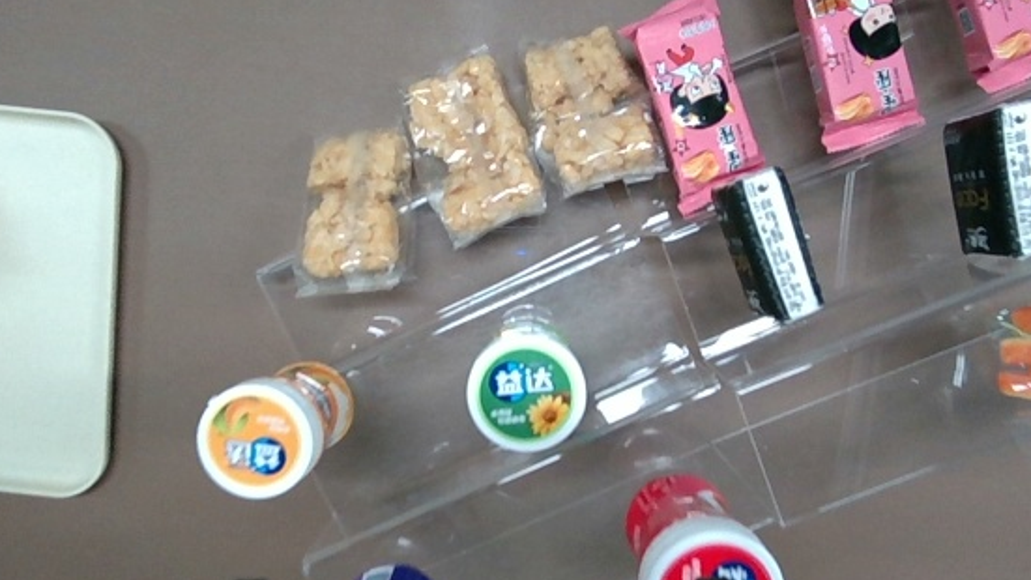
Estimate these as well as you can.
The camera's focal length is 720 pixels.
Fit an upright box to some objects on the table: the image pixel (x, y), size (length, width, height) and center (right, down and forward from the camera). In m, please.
- orange gum bottle: [257, 438]; [0.056, 0.053, 0.171]; [-0.117, 0.067, 0.419] m

